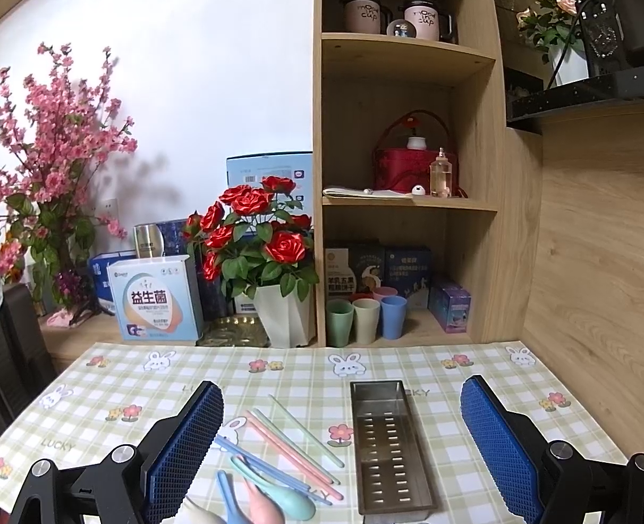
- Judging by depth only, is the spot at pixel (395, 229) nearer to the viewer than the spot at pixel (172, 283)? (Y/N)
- N
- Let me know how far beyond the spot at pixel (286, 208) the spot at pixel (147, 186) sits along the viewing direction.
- approximately 5.5 inches
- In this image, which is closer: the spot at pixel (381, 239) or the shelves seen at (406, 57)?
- the shelves seen at (406, 57)
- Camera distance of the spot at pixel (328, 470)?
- approximately 16.1 inches
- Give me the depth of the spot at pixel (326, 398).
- approximately 23.0 inches
